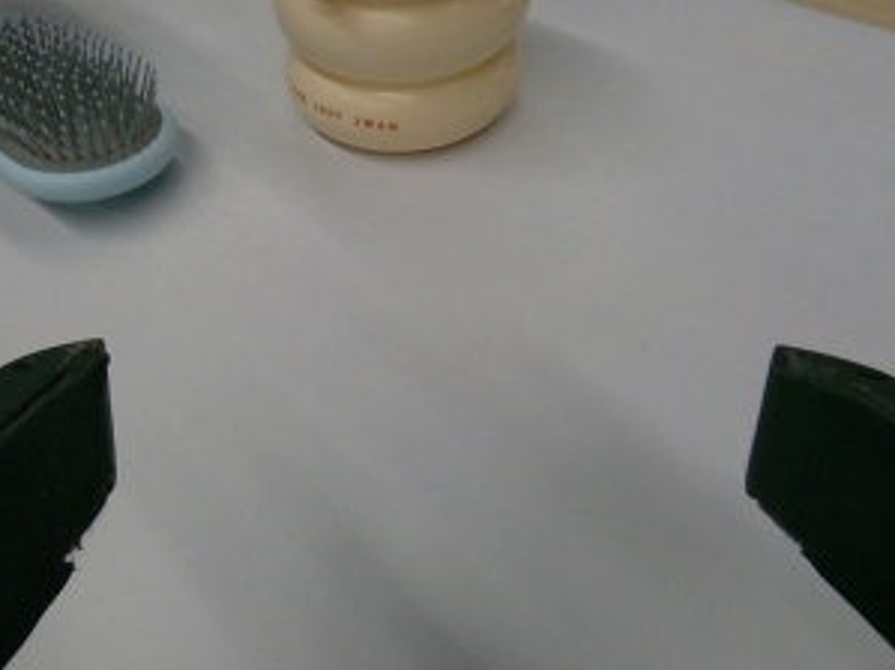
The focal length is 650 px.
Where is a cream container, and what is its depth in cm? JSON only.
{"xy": [405, 49], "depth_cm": 23.3}
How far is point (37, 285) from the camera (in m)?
0.244
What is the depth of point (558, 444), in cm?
19.1
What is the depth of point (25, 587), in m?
0.068
